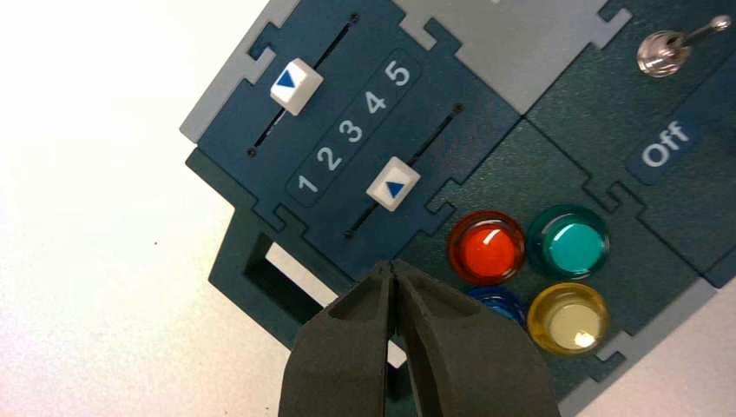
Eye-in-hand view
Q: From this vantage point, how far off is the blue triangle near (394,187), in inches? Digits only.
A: 5.9
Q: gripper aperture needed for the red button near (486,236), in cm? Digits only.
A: 3.1
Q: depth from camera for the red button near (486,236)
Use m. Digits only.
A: 0.157
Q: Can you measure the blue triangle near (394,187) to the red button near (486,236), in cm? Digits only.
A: 4.4
